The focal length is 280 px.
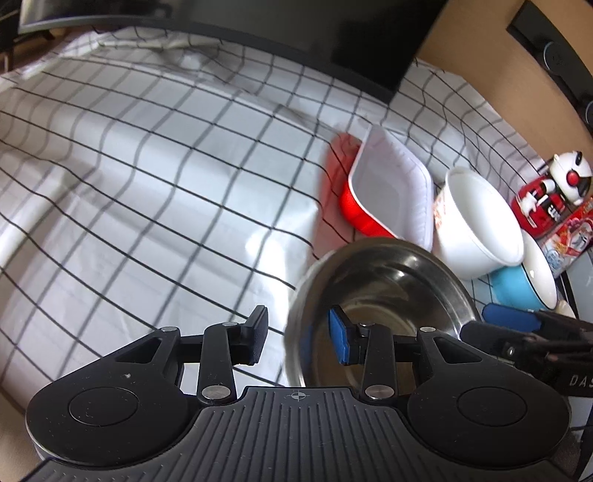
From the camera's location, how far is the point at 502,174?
444 mm

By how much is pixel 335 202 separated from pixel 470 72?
0.35 metres

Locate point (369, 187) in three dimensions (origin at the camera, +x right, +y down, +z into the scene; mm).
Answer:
(86, -67, 321)

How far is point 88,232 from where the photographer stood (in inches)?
7.30

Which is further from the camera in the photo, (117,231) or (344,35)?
(344,35)

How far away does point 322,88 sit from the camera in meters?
0.38

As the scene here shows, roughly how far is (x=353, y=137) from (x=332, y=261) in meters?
0.25

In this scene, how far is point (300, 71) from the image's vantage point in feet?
1.20

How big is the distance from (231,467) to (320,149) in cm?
27.2

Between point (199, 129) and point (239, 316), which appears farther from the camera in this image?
point (199, 129)

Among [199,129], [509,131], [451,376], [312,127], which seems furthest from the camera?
[509,131]

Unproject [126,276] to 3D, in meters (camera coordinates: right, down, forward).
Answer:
(-0.130, 0.025, 0.183)

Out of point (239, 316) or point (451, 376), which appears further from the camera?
point (239, 316)

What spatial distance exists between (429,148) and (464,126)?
0.327ft

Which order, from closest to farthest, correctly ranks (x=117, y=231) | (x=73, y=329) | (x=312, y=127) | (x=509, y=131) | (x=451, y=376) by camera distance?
(x=451, y=376) → (x=73, y=329) → (x=117, y=231) → (x=312, y=127) → (x=509, y=131)

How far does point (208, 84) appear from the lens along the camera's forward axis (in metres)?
0.26

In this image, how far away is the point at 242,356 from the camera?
95 millimetres

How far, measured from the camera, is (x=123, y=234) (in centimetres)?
19.8

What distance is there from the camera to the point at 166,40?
303 millimetres

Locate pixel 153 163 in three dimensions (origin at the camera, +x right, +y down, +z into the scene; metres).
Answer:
(-0.131, -0.072, 0.221)

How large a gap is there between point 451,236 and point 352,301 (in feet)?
0.54

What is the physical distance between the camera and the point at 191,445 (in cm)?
4.1

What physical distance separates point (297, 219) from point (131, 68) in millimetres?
281
